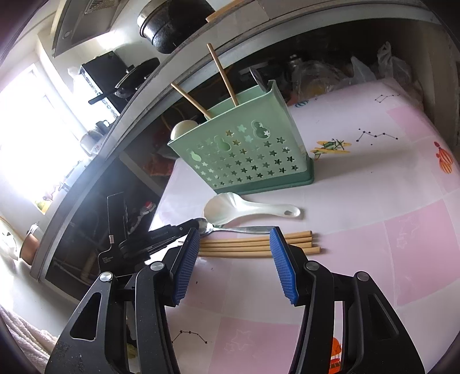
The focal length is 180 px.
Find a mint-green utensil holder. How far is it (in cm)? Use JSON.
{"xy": [251, 148], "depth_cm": 21.6}
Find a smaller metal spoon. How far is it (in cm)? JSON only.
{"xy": [206, 227], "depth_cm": 27.2}
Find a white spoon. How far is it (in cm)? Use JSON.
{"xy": [227, 206], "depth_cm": 28.2}
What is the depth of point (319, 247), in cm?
15.3
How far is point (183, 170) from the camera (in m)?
0.489
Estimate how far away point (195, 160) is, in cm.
26.0
